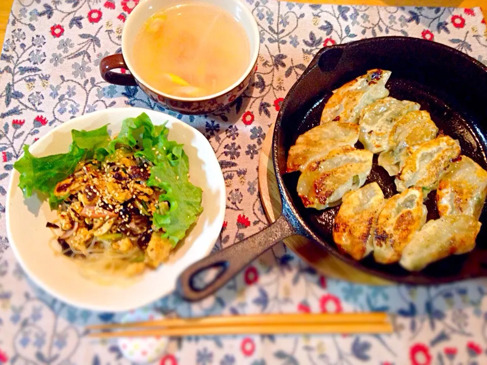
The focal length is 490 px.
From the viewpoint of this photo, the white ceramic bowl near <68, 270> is 36.9cm away.
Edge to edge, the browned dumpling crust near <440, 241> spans 3.2cm.
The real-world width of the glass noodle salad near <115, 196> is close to 15.3cm.
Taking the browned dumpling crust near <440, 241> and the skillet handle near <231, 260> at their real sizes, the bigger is the skillet handle.
